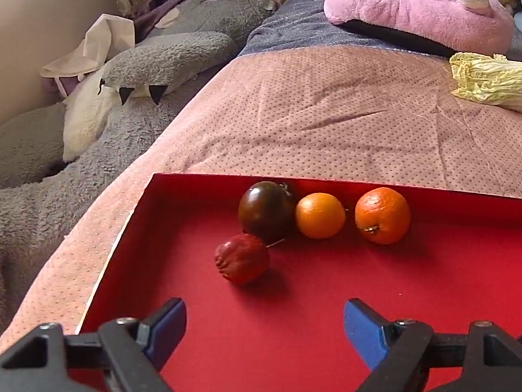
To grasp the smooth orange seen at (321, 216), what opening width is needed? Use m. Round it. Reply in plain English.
The physical width of the smooth orange seen at (321, 216) comes out to 0.04m.
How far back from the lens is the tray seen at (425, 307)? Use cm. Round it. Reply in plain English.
The distance from the camera to the tray seen at (425, 307) is 21cm.
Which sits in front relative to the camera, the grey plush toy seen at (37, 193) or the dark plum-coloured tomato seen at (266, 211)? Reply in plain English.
In this photo, of the grey plush toy seen at (37, 193) and the dark plum-coloured tomato seen at (266, 211), the one closer to the camera is the dark plum-coloured tomato.
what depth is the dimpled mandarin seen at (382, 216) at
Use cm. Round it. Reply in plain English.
The z-distance from the camera to the dimpled mandarin seen at (382, 216) is 23cm.
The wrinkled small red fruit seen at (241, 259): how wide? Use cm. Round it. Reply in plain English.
The true width of the wrinkled small red fruit seen at (241, 259) is 3cm.
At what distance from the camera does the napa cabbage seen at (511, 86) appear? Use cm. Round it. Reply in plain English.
From the viewpoint of this photo, the napa cabbage seen at (511, 86) is 37cm away.
